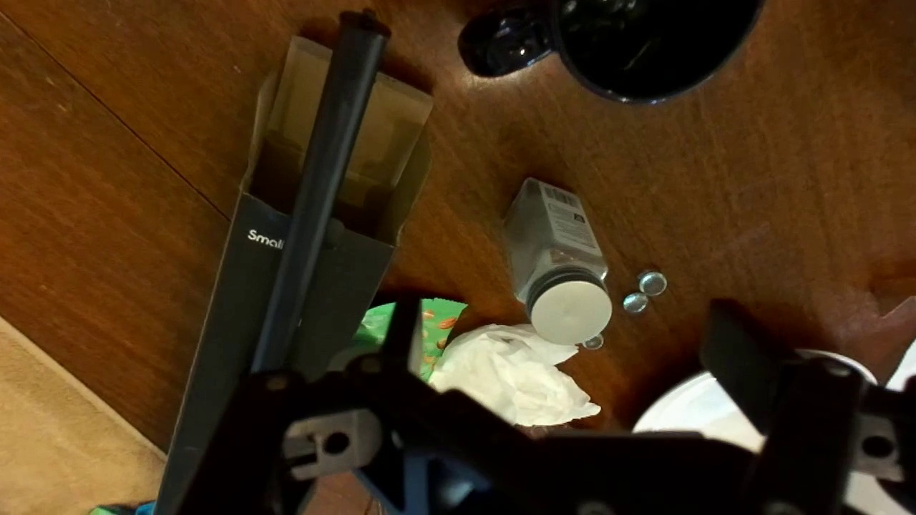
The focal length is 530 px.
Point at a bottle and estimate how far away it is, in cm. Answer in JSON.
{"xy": [552, 233], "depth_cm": 28.9}
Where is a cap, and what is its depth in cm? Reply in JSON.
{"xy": [570, 313], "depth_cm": 27.2}
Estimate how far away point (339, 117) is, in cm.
21.9
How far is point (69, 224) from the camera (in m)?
0.353
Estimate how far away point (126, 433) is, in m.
0.477
